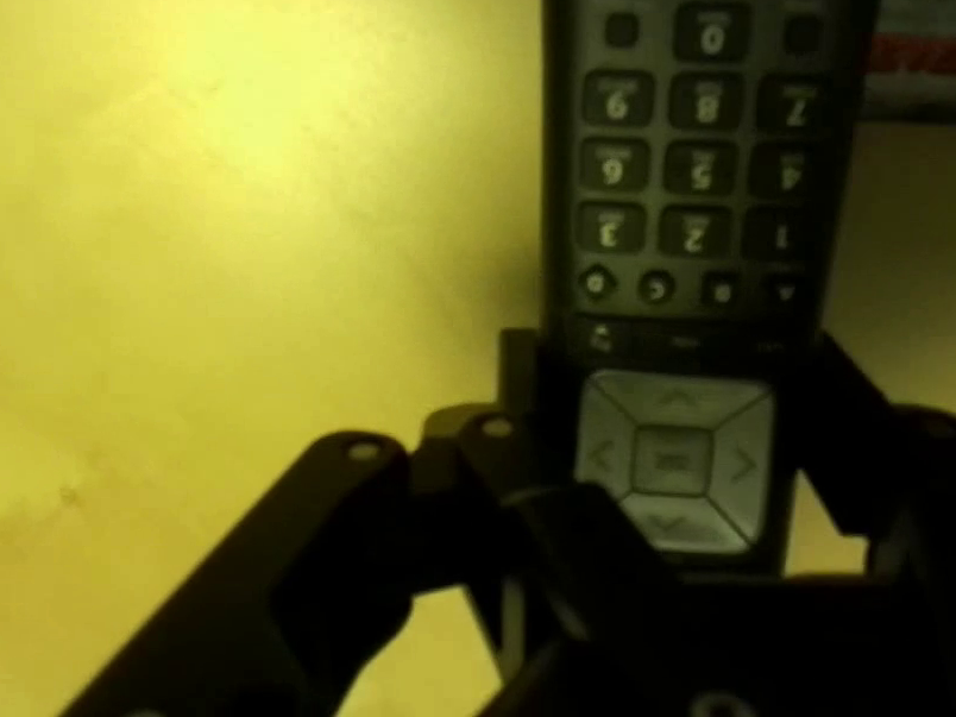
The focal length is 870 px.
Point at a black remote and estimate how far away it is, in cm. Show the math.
Position in the image: (699, 170)
Edges: (545, 211), (837, 211)
Size in the image = 837 − 545 = 292 px
True size ≈ 4.4 cm
Depth = focal length × true size / size in the image = 870 × 4.4 / 292 = 13.1 cm
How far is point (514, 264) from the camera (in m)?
0.203
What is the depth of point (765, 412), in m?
0.143
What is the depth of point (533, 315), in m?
0.207
